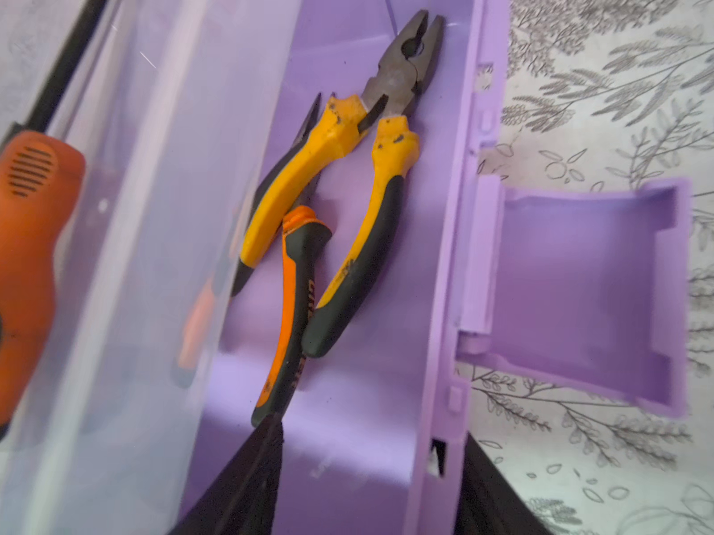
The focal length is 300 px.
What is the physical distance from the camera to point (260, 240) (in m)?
0.153

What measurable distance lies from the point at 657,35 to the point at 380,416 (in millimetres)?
203

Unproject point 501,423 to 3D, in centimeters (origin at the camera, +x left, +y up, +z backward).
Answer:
(-6.2, -6.2, -12.9)

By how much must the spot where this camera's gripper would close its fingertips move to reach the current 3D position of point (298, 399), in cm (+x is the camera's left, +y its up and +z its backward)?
(2.9, -1.2, -5.3)

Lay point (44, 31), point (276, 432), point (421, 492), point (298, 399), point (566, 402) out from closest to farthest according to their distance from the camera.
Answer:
1. point (421, 492)
2. point (276, 432)
3. point (566, 402)
4. point (298, 399)
5. point (44, 31)

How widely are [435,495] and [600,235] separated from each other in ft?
0.388

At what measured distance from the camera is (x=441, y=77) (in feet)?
0.485

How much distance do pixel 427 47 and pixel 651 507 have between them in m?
0.199

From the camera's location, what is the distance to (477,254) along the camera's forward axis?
7.2 cm

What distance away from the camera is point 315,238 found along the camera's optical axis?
0.145 m

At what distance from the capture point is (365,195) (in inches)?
5.94

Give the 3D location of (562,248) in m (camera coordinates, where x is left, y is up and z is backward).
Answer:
(-0.088, 0.008, -0.127)

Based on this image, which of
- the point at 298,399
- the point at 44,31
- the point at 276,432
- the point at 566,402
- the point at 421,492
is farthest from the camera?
the point at 44,31

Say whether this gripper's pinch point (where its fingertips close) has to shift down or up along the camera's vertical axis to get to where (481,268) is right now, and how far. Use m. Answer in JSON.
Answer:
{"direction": "up", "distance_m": 0.048}

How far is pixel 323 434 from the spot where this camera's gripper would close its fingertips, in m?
0.055

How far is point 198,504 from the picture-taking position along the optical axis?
0.203ft

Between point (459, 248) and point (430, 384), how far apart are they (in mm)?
31

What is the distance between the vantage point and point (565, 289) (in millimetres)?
124

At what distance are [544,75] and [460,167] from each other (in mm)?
115

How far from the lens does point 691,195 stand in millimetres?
120

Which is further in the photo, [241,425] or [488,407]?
[241,425]

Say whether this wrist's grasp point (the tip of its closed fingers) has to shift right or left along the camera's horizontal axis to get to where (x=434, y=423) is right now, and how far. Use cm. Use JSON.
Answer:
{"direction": "right", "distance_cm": 1.8}

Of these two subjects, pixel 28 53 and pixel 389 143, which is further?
pixel 28 53

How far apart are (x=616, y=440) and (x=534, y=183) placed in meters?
0.103

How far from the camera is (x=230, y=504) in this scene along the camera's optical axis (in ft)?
0.203

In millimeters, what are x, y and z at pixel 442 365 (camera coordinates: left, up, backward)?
(-20, -21, -70)

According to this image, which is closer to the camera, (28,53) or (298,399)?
(298,399)
